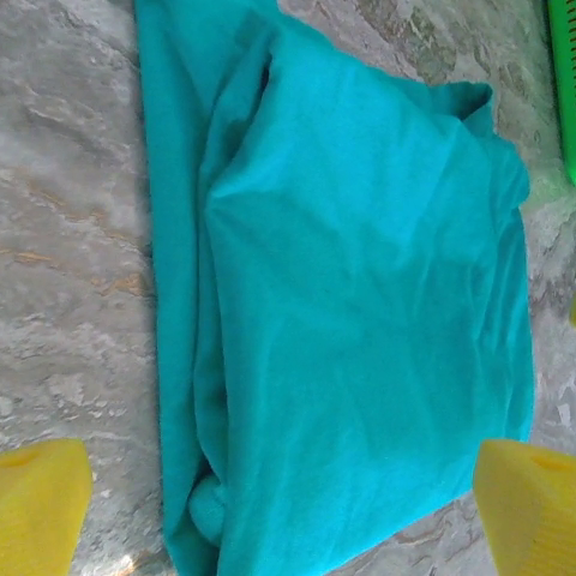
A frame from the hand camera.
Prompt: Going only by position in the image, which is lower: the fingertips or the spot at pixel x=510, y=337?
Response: The fingertips are lower in the image.

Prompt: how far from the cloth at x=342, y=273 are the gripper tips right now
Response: 0.100 m in a straight line.

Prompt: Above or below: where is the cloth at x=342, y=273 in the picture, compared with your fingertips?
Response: In the picture, the cloth at x=342, y=273 is above the fingertips.

